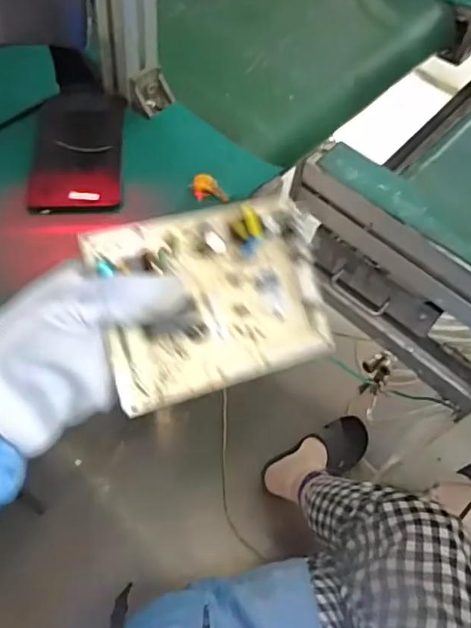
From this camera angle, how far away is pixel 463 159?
0.51 metres

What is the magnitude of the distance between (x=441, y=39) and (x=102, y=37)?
439 mm

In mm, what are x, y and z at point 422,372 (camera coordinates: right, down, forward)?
(192, 58, 570)

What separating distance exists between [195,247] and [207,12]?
0.47m

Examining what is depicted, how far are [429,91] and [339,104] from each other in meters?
0.55

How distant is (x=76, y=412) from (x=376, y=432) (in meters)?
0.91

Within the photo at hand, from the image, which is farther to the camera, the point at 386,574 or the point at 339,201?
the point at 386,574

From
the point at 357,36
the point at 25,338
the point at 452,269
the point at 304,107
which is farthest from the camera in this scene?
the point at 357,36

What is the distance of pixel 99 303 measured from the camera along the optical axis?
0.26m

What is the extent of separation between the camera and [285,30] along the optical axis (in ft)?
2.06

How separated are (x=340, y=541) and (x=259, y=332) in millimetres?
484

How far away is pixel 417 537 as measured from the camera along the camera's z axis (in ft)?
2.03

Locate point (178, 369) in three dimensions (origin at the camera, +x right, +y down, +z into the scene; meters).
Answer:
(-0.033, 0.031, 0.310)

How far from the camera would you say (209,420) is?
1.36m

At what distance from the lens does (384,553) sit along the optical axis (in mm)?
628

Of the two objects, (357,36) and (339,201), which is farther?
(357,36)

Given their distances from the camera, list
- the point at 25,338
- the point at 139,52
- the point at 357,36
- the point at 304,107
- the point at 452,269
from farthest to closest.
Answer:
the point at 357,36, the point at 304,107, the point at 139,52, the point at 452,269, the point at 25,338

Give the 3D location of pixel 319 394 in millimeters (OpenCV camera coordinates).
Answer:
(206, 197, 1367)

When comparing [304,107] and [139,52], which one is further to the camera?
[304,107]

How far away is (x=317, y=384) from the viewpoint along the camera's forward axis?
1365mm

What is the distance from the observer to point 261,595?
0.55m

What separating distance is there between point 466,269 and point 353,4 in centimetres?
42.7

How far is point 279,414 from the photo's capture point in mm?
1327
